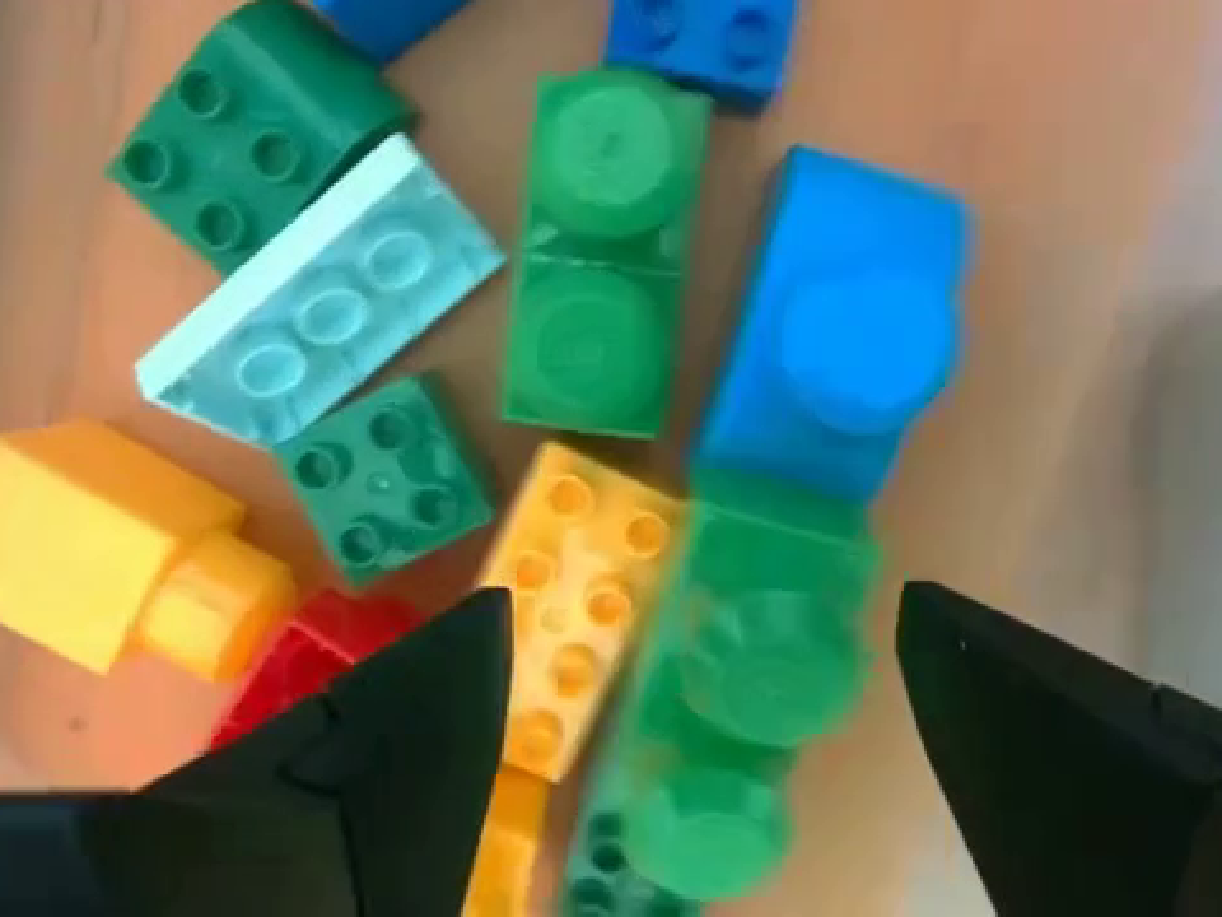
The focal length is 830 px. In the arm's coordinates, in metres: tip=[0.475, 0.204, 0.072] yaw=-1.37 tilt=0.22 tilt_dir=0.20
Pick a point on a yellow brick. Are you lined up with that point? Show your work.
Yellow brick: at (571, 599)
Where the gripper would land: (692, 578)
Offset right in the image ≈ -0.020 m
Offset up in the image ≈ -0.012 m
Image right, in the arm's axes = (cos(yaw), sin(yaw)) = (cos(-1.37), sin(-1.37)) = (0.199, -0.980)
Image up, in the arm's axes = (-sin(yaw), cos(yaw)) = (0.980, 0.199)
Move = offset right × image right + offset up × image up = -0.020 × (0.199, -0.980) + (-0.012) × (0.980, 0.199) = (-0.016, 0.017) m
Goal = tip + move = (0.475, 0.204) + (-0.016, 0.017) = (0.459, 0.221) m
Length of the move = √((-0.016)² + 0.017²) = 0.023 m
Lined up (within 0.02 m)? 0.023 ≥ 0.02, so no
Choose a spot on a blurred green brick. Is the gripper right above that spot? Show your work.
Blurred green brick: at (734, 673)
Where the gripper would land: (692, 578)
Offset right in the image ≈ 0.006 m
Offset up in the image ≈ -0.012 m
Image right, in the arm's axes = (cos(yaw), sin(yaw)) = (cos(-1.37), sin(-1.37)) = (0.199, -0.980)
Image up, in the arm's axes = (-sin(yaw), cos(yaw)) = (0.980, 0.199)
Move = offset right × image right + offset up × image up = 0.006 × (0.199, -0.980) + (-0.012) × (0.980, 0.199) = (-0.011, -0.008) m
Goal = tip + move = (0.475, 0.204) + (-0.011, -0.008) = (0.464, 0.196) m
Length of the move = √((-0.011)² + (-0.008)²) = 0.014 m
Lined up (within 0.02 m)? 0.014 < 0.02, so yes
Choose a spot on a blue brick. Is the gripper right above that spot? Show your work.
Blue brick: at (836, 317)
Where the gripper would land: (692, 578)
Offset right in the image ≈ 0.020 m
Offset up in the image ≈ 0.039 m
Image right, in the arm's axes = (cos(yaw), sin(yaw)) = (cos(-1.37), sin(-1.37)) = (0.199, -0.980)
Image up, in the arm's axes = (-sin(yaw), cos(yaw)) = (0.980, 0.199)
Move = offset right × image right + offset up × image up = 0.020 × (0.199, -0.980) + 0.039 × (0.980, 0.199) = (0.042, -0.012) m
Goal = tip + move = (0.475, 0.204) + (0.042, -0.012) = (0.517, 0.192) m
Length of the move = √(0.042² + (-0.012)²) = 0.044 m
Lined up (within 0.02 m)? 0.044 ≥ 0.02, so no
